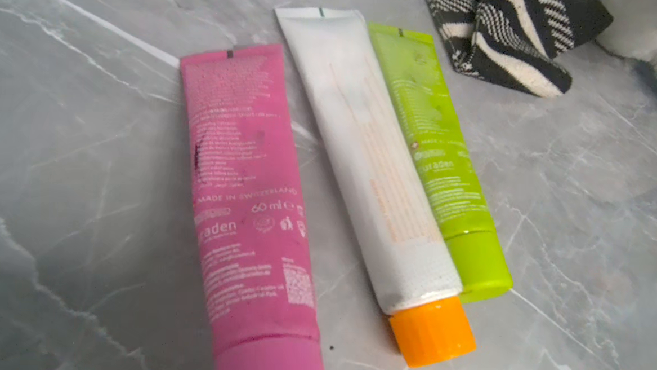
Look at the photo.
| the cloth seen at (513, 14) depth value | 25 centimeters |
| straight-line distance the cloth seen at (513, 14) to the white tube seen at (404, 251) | 20 centimeters |
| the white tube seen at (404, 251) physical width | 3 centimeters |
